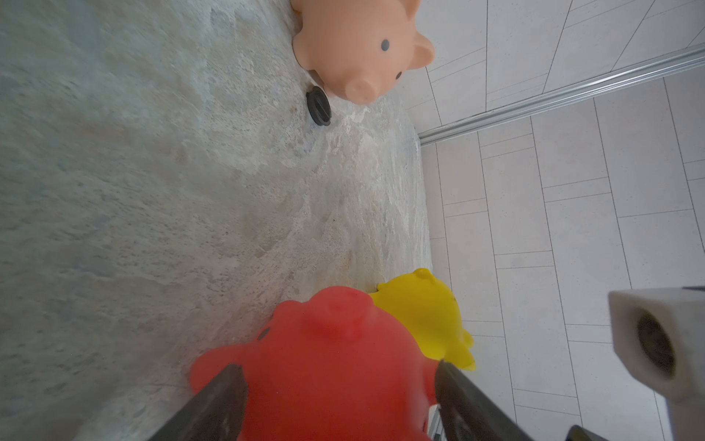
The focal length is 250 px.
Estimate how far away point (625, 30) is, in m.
0.49
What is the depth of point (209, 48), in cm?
14.5
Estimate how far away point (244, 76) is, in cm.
16.6
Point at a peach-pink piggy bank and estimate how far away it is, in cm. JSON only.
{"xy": [358, 42], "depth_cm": 19.4}
